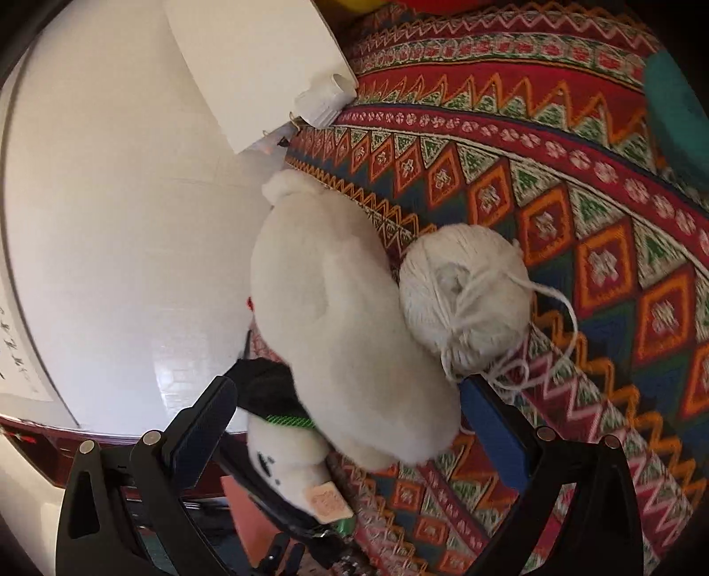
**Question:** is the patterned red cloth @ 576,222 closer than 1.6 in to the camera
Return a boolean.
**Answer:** false

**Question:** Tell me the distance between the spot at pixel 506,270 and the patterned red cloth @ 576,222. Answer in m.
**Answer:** roughly 0.053 m

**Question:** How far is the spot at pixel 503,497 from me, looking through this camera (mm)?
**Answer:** It's 113 mm away.

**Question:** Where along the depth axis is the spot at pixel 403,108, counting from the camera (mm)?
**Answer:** 198 mm or so.

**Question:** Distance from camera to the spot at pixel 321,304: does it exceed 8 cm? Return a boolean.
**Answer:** true

